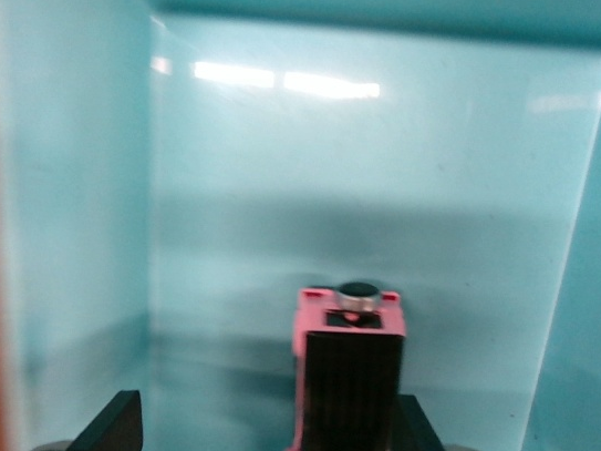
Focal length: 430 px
[request] Determine the left-right offset of the jeep seen at (349, 408) from the fingertips. In centimetres, please. A rough figure will do. Return JSON. Use signs: + is right.
[reply] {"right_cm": 3}
[request] To aim the TCP right at the jeep seen at (349, 408), is that up or down in the image? Return JSON.
[reply] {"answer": "down"}
